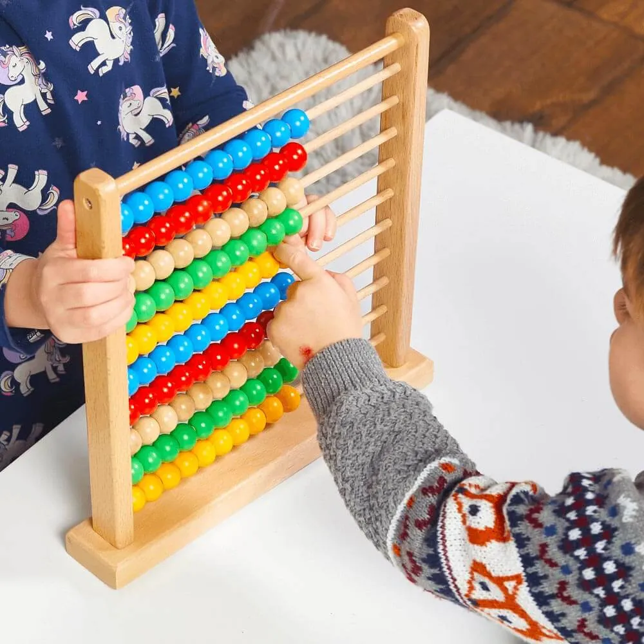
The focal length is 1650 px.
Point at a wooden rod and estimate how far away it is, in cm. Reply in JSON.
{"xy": [257, 114], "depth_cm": 105.1}
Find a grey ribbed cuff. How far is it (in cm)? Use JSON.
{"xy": [340, 373], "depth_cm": 110.3}
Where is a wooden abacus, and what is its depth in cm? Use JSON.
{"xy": [297, 430], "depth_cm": 120.5}
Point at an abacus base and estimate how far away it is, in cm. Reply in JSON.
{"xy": [214, 492], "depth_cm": 114.8}
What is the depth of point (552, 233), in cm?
140.7
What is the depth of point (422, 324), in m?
1.327
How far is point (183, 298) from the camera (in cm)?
109.2
